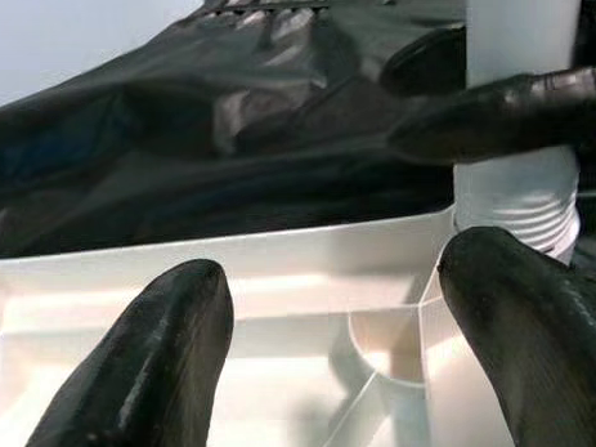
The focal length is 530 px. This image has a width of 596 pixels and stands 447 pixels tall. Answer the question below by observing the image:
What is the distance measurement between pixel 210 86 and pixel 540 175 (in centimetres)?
27.0

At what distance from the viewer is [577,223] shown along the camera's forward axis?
184 mm

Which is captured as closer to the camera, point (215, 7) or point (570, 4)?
point (570, 4)

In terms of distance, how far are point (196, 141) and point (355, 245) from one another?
17.2 cm

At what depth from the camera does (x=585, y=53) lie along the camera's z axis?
163mm

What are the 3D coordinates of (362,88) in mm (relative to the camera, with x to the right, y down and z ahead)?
(42, -89, 344)

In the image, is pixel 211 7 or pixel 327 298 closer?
pixel 327 298

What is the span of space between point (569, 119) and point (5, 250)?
29.7 centimetres

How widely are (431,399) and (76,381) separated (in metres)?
0.142

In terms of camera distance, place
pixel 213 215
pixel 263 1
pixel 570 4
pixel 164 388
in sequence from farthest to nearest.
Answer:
1. pixel 263 1
2. pixel 213 215
3. pixel 570 4
4. pixel 164 388

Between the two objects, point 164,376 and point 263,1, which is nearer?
point 164,376

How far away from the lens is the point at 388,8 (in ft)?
1.406

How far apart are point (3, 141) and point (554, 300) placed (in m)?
0.392

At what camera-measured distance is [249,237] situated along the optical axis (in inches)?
8.54

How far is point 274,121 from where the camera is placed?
1.117 ft

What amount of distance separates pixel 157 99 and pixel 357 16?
7.21 inches

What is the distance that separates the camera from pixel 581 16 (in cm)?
16.0

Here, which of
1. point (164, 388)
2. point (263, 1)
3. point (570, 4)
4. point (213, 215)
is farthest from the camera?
point (263, 1)

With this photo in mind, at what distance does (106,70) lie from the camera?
416 millimetres

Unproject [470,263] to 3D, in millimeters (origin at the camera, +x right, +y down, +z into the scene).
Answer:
(29, 7, 88)

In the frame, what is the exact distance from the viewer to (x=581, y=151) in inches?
6.60

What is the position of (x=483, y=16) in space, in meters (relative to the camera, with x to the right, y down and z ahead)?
(0.058, -0.065, 0.162)

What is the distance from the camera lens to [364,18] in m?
0.424
